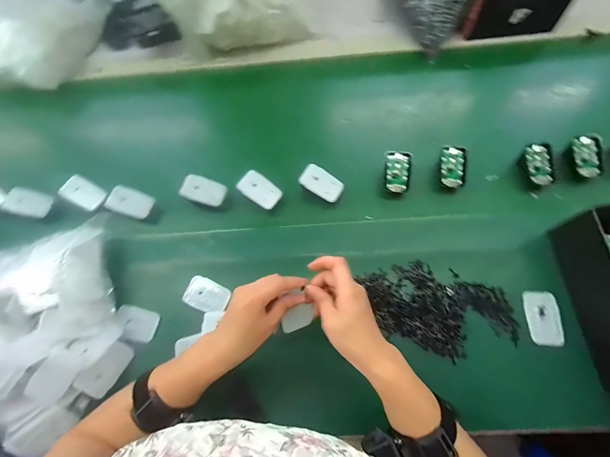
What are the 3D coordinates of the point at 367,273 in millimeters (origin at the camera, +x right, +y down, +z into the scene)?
(97, 69, 466)

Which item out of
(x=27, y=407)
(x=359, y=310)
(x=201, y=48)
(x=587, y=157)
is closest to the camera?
(x=359, y=310)

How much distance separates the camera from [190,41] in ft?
2.049

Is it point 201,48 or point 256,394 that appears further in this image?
point 201,48

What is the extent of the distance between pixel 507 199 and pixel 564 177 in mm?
111

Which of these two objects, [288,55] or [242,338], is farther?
[288,55]

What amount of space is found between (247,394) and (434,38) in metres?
0.723

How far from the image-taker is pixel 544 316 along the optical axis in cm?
42.6

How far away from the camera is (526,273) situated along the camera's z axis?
455mm

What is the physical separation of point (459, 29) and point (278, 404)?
0.788m

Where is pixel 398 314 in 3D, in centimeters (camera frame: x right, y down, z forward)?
(13.5, 12.5, 43.9)

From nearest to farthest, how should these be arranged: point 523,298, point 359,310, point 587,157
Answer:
point 359,310
point 523,298
point 587,157

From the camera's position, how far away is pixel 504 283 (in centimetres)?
45.4

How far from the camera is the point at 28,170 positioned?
948mm

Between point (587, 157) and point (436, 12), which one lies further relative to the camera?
point (436, 12)

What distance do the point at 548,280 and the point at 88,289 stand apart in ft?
2.166

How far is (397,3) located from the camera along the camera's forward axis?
61.5cm

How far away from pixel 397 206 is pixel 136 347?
0.463 meters

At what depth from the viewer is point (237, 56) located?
0.658m

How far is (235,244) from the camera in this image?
513 millimetres

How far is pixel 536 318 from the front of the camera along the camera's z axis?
16.83 inches

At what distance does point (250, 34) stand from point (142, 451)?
68.9 cm

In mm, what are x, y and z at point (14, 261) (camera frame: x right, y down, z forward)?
(-385, 45, 402)
